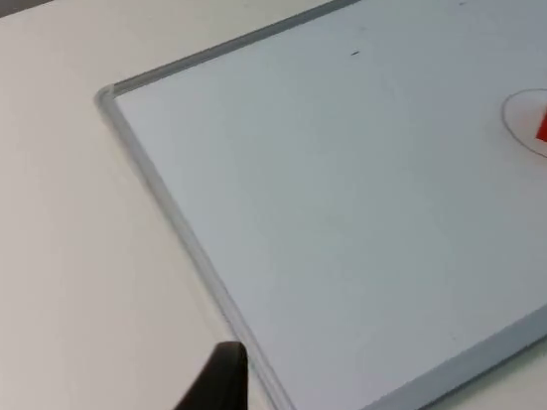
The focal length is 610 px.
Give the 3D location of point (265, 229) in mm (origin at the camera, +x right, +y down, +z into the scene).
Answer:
(-6, 19, 472)

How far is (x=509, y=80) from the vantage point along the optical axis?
559mm

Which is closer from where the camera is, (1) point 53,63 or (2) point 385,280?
(2) point 385,280

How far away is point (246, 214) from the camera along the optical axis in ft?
1.58

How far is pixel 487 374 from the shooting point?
39.3cm

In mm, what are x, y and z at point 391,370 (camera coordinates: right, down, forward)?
(76, 107, 395)

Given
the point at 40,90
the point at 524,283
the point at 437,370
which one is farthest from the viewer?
the point at 40,90

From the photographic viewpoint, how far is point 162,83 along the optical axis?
59.3 centimetres

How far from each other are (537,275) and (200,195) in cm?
26.2

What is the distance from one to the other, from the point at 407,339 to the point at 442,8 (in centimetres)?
38.3

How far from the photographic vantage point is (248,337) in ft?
1.36

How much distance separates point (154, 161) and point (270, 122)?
10.9 cm

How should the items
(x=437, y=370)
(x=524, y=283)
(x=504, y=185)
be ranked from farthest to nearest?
(x=504, y=185)
(x=524, y=283)
(x=437, y=370)

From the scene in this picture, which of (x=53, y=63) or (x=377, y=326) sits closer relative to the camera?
(x=377, y=326)

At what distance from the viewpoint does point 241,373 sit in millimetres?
98

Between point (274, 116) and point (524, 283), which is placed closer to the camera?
point (524, 283)

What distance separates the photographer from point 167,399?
1.288 ft

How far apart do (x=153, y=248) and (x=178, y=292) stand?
4.6cm

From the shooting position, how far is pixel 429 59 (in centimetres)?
58.8

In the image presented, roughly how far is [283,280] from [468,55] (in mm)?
304

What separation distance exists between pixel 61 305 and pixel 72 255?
0.142 feet

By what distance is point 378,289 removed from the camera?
432 mm

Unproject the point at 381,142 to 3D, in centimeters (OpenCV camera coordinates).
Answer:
(9.3, -5.4, 52.2)
